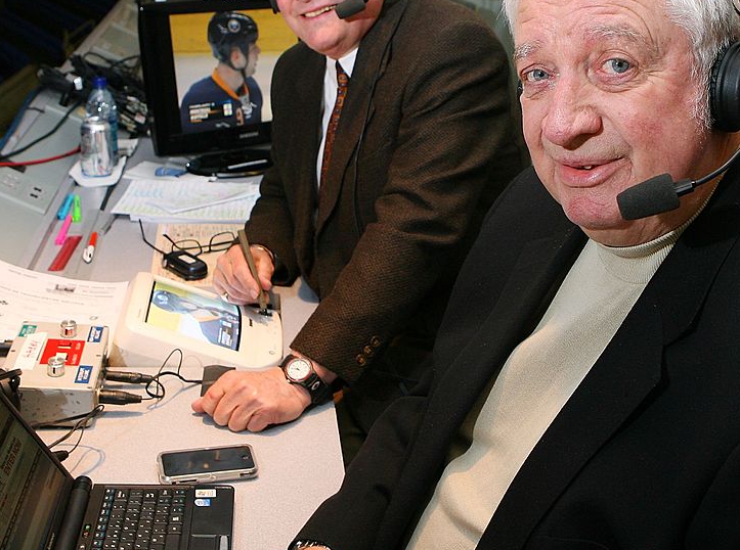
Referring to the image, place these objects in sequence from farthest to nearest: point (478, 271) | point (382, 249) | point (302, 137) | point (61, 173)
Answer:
point (61, 173)
point (302, 137)
point (382, 249)
point (478, 271)

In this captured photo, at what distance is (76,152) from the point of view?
248 centimetres

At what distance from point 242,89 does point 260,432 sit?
1.28 metres

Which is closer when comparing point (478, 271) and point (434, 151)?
point (478, 271)

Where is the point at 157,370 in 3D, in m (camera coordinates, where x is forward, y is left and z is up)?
(1.50, 0.34, -0.15)

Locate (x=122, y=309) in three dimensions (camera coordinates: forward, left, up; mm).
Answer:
(1629, 435, -59)

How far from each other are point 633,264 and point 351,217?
85cm

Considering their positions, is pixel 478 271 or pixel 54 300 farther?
pixel 54 300

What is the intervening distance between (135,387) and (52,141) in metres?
1.28

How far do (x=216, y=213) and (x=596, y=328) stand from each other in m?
1.27

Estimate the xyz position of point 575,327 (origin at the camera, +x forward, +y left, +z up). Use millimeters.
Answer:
(1054, -240, -62)

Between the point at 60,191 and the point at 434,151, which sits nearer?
the point at 434,151

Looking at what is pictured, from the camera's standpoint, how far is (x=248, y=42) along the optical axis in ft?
7.75

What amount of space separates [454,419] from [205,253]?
929mm

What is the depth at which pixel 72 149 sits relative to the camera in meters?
2.49

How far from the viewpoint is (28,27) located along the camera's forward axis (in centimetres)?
472

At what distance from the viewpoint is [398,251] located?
1610mm

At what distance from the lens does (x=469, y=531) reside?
109cm

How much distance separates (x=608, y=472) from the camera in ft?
3.04

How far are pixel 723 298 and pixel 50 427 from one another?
0.95 metres

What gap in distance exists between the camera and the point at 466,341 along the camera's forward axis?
4.11 ft

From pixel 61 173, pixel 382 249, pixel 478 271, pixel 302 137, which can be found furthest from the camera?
pixel 61 173

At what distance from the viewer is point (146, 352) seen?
1.51m
